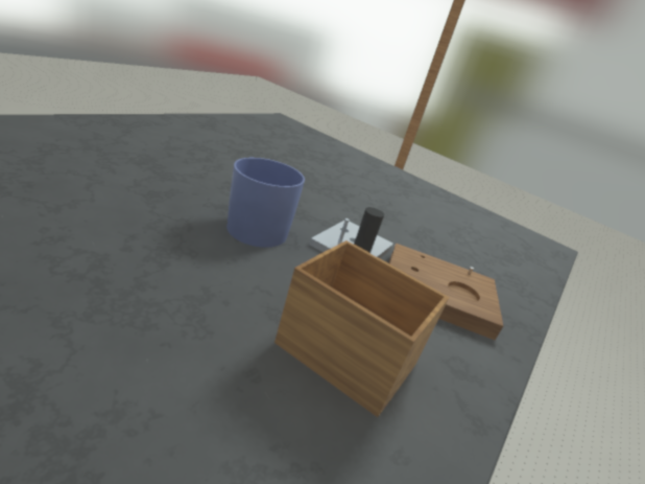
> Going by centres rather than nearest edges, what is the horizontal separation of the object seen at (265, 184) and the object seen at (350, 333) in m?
0.22
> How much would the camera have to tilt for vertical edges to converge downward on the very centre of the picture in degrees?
62
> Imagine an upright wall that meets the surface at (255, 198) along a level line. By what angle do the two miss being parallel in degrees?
2
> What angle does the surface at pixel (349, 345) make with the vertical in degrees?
0
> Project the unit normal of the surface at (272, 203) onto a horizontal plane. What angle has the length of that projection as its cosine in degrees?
2
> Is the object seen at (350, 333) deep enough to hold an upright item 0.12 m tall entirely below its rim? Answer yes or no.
no
